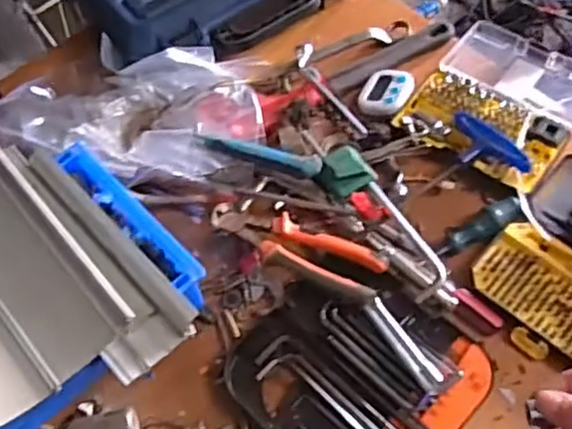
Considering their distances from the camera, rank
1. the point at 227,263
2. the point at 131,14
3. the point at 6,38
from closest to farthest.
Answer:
the point at 227,263, the point at 131,14, the point at 6,38

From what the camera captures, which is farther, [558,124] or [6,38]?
[6,38]

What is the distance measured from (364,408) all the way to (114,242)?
28.5 centimetres

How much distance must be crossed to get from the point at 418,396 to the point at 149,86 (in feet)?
1.560

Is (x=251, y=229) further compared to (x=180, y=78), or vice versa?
(x=180, y=78)

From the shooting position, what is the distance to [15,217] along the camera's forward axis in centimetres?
68.6

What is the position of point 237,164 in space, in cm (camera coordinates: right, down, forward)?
(-5.6, -5.7, 76.6)

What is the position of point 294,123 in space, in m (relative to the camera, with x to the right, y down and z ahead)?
(0.011, -0.109, 0.803)

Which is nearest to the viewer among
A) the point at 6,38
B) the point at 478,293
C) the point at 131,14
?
the point at 478,293

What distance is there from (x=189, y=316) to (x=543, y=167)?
42.7 cm

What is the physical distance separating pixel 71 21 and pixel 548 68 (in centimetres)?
88.0

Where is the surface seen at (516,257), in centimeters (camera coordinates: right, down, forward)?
(24.4, 4.5, 69.1)

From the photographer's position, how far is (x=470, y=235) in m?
0.709

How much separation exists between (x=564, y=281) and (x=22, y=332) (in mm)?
531

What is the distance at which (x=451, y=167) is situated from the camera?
750 millimetres

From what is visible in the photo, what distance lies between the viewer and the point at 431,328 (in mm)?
661

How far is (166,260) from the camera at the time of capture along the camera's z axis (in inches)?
26.51

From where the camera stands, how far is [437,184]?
2.482 feet

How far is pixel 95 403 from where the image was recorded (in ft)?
2.240

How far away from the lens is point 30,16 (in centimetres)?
121.8

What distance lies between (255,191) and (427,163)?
0.669 feet

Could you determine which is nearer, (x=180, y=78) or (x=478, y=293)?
(x=478, y=293)

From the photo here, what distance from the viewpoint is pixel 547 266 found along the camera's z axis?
68.1 cm
